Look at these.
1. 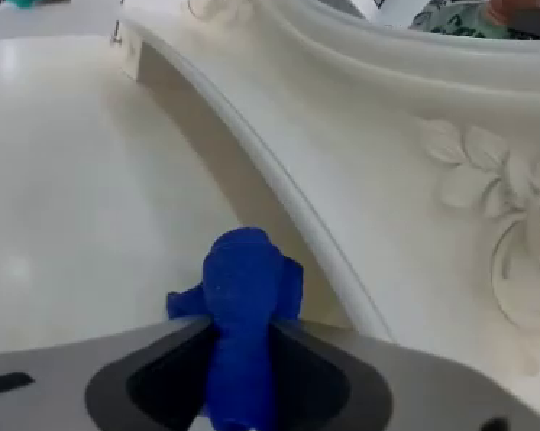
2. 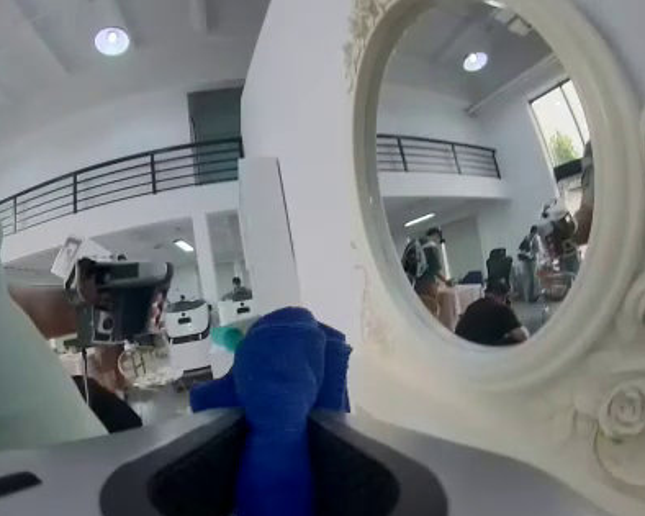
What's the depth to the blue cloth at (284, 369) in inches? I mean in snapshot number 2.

3.7 inches.

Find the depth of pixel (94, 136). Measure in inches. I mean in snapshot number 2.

119.9 inches.

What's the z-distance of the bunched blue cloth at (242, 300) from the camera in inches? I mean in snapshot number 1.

4.0 inches.

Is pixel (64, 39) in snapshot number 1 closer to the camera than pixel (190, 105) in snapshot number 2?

Yes.

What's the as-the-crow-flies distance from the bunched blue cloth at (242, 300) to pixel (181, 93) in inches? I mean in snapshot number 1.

13.0 inches.

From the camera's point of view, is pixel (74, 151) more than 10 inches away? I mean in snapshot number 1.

No.

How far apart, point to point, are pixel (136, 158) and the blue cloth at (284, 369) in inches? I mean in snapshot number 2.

186.5 inches.

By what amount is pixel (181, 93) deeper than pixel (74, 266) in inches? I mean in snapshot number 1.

7.4 inches.

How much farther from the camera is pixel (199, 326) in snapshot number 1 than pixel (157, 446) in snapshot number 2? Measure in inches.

1.4 inches.

